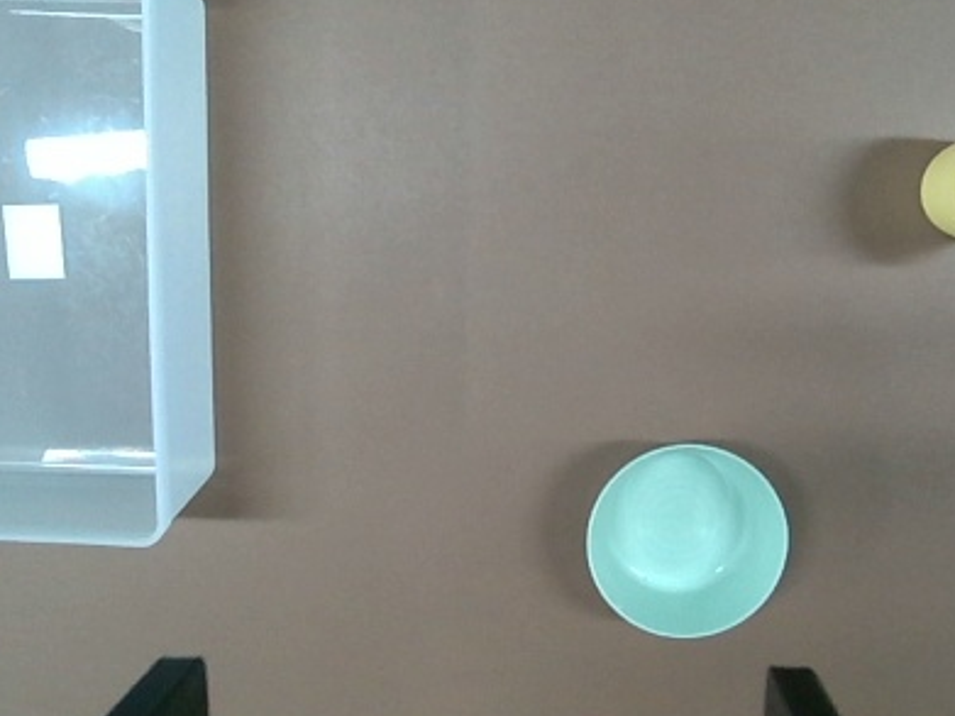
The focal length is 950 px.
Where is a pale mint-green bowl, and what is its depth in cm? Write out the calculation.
Pixel: (689, 529)
Opposite edges: (587, 541), (787, 541)
Size in the image = 787 - 587 = 200 px
Actual size: about 12.0 cm
Depth = focal length * actual size / size in the image = 950 * 12.0 / 200 = 57.0 cm
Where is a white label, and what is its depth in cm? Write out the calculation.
Pixel: (32, 228)
Opposite edges: (31, 206), (36, 279)
Size in the image = sqrt((36 - 31)^2 + (279 - 206)^2) = 73 px
Actual size: about 4.5 cm
Depth = focal length * actual size / size in the image = 950 * 4.5 / 73 = 58.6 cm
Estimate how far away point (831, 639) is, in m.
0.613
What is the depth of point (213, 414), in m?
0.597
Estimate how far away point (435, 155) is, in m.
0.574
